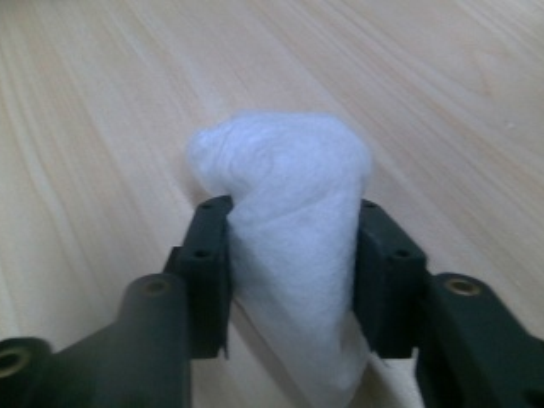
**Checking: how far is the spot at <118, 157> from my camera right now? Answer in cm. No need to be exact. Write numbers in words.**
thirteen centimetres

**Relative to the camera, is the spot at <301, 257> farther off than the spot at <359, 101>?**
no

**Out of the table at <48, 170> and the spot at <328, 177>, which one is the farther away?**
the table at <48, 170>

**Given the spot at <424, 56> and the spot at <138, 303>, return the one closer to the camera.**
the spot at <138, 303>

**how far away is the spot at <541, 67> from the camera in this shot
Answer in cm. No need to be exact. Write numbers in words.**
fifteen centimetres

